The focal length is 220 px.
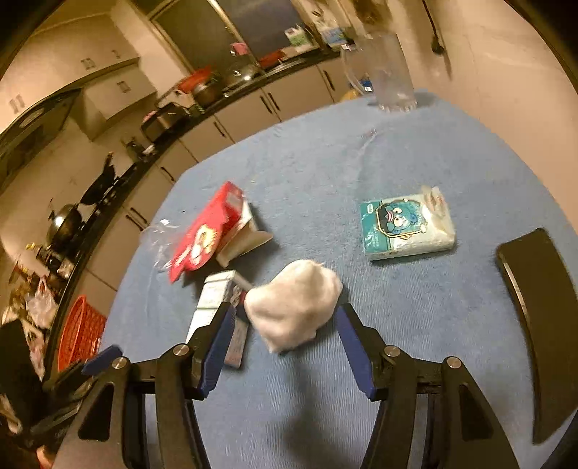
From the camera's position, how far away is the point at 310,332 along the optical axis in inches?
5.72

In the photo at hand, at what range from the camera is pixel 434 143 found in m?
0.22

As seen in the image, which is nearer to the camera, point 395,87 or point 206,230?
point 206,230

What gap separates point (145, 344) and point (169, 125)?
1.58m

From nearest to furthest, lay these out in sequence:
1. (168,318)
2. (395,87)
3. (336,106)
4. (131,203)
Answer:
(168,318)
(395,87)
(336,106)
(131,203)

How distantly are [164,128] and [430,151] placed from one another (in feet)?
5.49

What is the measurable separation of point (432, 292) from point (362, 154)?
0.678 feet

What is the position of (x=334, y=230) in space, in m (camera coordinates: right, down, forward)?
(0.048, -0.019, 0.210)

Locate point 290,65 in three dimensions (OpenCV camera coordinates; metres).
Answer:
(0.032, -1.145, 1.021)

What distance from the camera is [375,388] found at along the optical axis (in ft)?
0.20

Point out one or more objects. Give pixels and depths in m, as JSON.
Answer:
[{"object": "crumpled white tissue", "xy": [294, 303], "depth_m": 0.136}]

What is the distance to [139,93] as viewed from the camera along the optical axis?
4.043 ft

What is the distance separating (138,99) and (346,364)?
2.15 metres

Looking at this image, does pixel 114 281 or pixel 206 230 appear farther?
pixel 114 281

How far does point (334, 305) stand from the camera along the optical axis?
5.90 inches

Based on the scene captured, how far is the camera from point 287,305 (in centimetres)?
13.6

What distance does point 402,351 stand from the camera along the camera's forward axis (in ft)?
0.24

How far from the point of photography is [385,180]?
218mm
